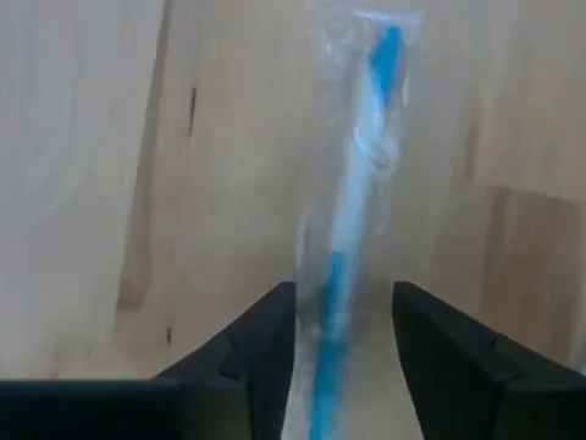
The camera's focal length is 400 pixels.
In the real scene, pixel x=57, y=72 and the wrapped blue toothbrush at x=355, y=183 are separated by 9 cm, point to point.
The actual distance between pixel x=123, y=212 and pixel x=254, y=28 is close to 6 cm.
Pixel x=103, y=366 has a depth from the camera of 12 cm.
